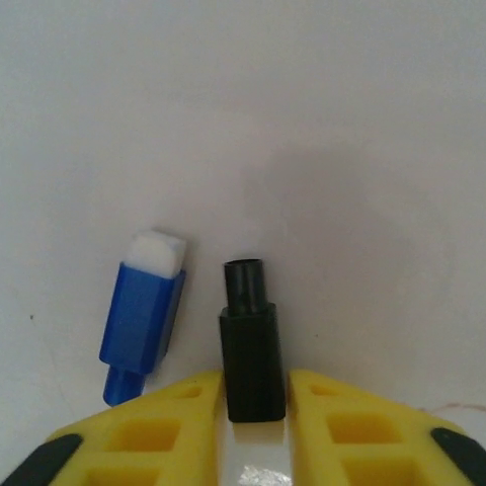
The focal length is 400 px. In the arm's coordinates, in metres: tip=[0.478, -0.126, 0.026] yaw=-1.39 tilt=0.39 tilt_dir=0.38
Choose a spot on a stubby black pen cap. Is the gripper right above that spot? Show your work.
Stubby black pen cap: pixel (251, 349)
Going straight down, the gripper lands at: (256, 390)
Gap right in the image ≈ 0.000 m
Gap up in the image ≈ 0.012 m
Image right, in the arm's axes = (cos(yaw), sin(yaw)) = (cos(-1.39), sin(-1.39)) = (0.180, -0.984)
Image up, in the arm's axes = (-sin(yaw), cos(yaw)) = (0.984, 0.180)
Move = gap right × image right + gap up × image up = 0.000 × (0.180, -0.984) + 0.012 × (0.984, 0.180) = (0.012, 0.002) m
New position = tip + move = (0.478, -0.126) + (0.012, 0.002) = (0.490, -0.124) m
Length of the move = √(0.012² + 0.002²) = 0.012 m
Lined up (within 0.02 m)? 0.012 < 0.02, so yes
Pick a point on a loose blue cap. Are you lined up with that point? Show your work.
Loose blue cap: pixel (141, 314)
Going straight down, the gripper lands at: (256, 390)
Gap right in the image ≈ -0.024 m
Gap up in the image ≈ 0.020 m
Image right, in the arm's axes = (cos(yaw), sin(yaw)) = (cos(-1.39), sin(-1.39)) = (0.180, -0.984)
Image up, in the arm's axes = (-sin(yaw), cos(yaw)) = (0.984, 0.180)
Move = gap right × image right + gap up × image up = -0.024 × (0.180, -0.984) + 0.020 × (0.984, 0.180) = (0.015, 0.027) m
New position = tip + move = (0.478, -0.126) + (0.015, 0.027) = (0.493, -0.099) m
Length of the move = √(0.015² + 0.027²) = 0.031 m
Lined up (within 0.02 m)? 0.031 ≥ 0.02, so no
